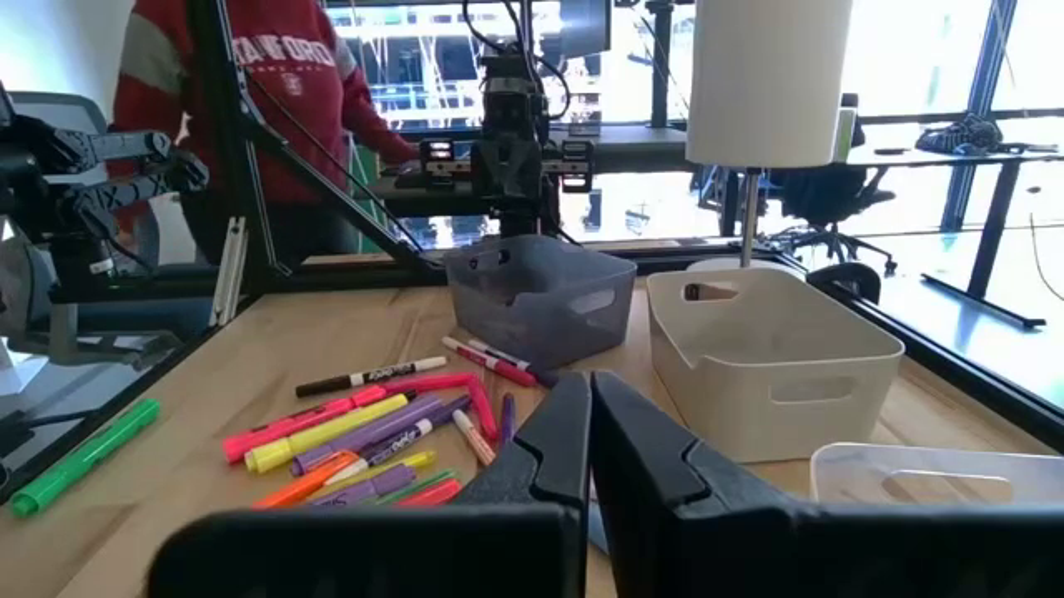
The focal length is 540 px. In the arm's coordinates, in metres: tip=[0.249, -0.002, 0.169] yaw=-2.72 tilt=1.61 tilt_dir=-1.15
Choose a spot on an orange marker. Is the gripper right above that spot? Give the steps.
Orange marker: at (301, 489)
Going straight down, the gripper lands: below the image
Error right in the image: about -0.173 m
Error up in the image: about 0.193 m
Image right, in the arm's axes = (cos(yaw), sin(yaw)) = (cos(-2.72), sin(-2.72)) = (-0.912, -0.409)
Image up, in the arm's axes = (-sin(yaw), cos(yaw)) = (0.409, -0.912)
Move = error right * image right + error up * image up = -0.173 * (-0.912, -0.409) + 0.193 * (0.409, -0.912) = (0.237, -0.105) m
New position = tip + move = (0.249, -0.002) + (0.237, -0.105) = (0.486, -0.107) m
Distance to move = sqrt(0.237^2 + (-0.105)^2) = 0.259 m
Lined up (within 0.02 m)? 0.259 >= 0.02, so no
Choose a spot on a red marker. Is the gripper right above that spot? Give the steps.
Red marker: at (320, 414)
Going straight down, the gripper lands: below the image
Error right in the image: about -0.191 m
Error up in the image: about 0.273 m
Image right, in the arm's axes = (cos(yaw), sin(yaw)) = (cos(-2.72), sin(-2.72)) = (-0.912, -0.409)
Image up, in the arm's axes = (-sin(yaw), cos(yaw)) = (0.409, -0.912)
Move = error right * image right + error up * image up = -0.191 * (-0.912, -0.409) + 0.273 * (0.409, -0.912) = (0.286, -0.171) m
New position = tip + move = (0.249, -0.002) + (0.286, -0.171) = (0.535, -0.173) m
Distance to move = sqrt(0.286^2 + (-0.171)^2) = 0.333 m
Lined up (within 0.02 m)? 0.333 >= 0.02, so no
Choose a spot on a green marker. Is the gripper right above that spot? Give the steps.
Green marker: at (42, 490)
Going straight down, the gripper lands: below the image
Error right in the image: about -0.342 m
Error up in the image: about 0.192 m
Image right, in the arm's axes = (cos(yaw), sin(yaw)) = (cos(-2.72), sin(-2.72)) = (-0.912, -0.409)
Image up, in the arm's axes = (-sin(yaw), cos(yaw)) = (0.409, -0.912)
Move = error right * image right + error up * image up = -0.342 * (-0.912, -0.409) + 0.192 * (0.409, -0.912) = (0.390, -0.035) m
New position = tip + move = (0.249, -0.002) + (0.390, -0.035) = (0.639, -0.037) m
Distance to move = sqrt(0.390^2 + (-0.035)^2) = 0.392 m
Lined up (within 0.02 m)? 0.392 >= 0.02, so no
